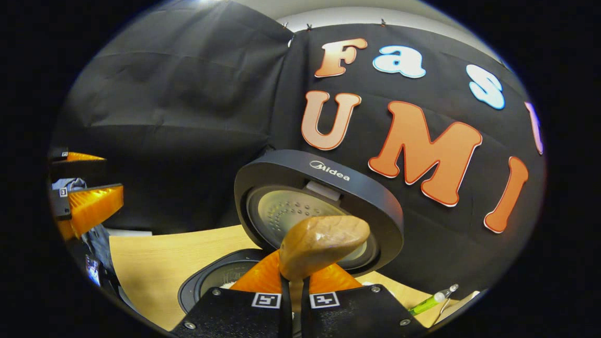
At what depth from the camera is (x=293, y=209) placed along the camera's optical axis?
0.179 metres

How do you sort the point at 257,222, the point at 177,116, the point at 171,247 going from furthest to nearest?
the point at 177,116 → the point at 171,247 → the point at 257,222

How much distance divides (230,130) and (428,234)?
1.092 m

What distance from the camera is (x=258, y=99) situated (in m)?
0.897

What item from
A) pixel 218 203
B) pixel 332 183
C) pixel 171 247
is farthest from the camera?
pixel 218 203

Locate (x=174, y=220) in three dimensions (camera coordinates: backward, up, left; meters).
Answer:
(-0.730, -0.338, 0.735)

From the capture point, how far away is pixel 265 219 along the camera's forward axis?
21.7cm

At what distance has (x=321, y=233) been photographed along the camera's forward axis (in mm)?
74

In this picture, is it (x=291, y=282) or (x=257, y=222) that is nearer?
(x=291, y=282)

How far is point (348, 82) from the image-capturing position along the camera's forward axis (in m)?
0.597

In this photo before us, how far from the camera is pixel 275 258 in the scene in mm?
109

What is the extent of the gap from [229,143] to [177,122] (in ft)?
1.127

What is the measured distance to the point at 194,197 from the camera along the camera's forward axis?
0.840m

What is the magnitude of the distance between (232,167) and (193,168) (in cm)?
26.8

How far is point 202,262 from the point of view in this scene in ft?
1.076

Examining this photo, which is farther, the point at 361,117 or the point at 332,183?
the point at 361,117

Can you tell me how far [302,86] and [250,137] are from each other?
0.448 m

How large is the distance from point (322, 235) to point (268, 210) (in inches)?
5.50

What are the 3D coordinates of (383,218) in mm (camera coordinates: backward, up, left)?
(-105, -39, -60)

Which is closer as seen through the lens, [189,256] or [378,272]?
[189,256]

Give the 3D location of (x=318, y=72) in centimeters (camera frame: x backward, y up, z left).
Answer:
(-69.2, 53.5, -9.5)

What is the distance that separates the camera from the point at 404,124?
481 millimetres

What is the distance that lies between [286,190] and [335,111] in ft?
1.972
